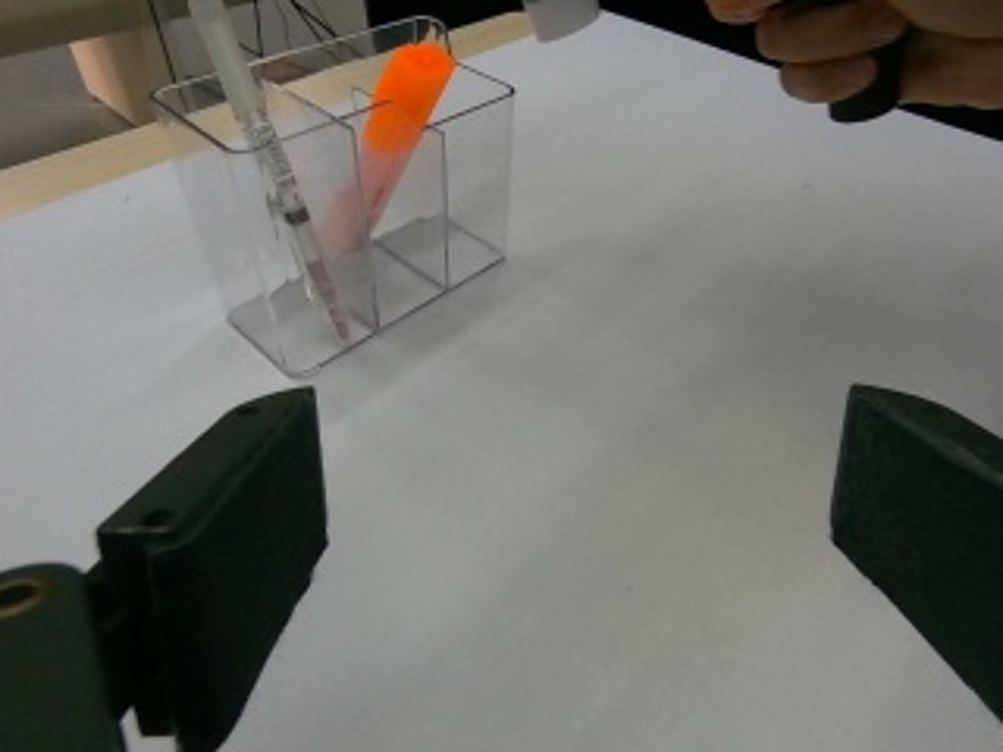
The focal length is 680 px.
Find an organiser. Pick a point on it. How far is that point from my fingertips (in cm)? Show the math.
Where the fingertips would meet: at (584, 422), depth ≈ 11.4 cm
Organiser: at (402, 255), depth ≈ 28.5 cm
Ahead = object depth - fingertip depth = 28.5 - 11.4 = 17.1 cm
Right of the fingertips ≈ -6.1 cm
Down from the fingertips ≈ -5.8 cm
Total distance = sqrt(ahead^2 + right^2 + down^2) = sqrt(17.1^2 + (-6.1)^2 + (-5.8)^2) = 19.1 cm
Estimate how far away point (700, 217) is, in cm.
38.2
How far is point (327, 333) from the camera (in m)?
0.278
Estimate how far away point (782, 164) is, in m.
0.432
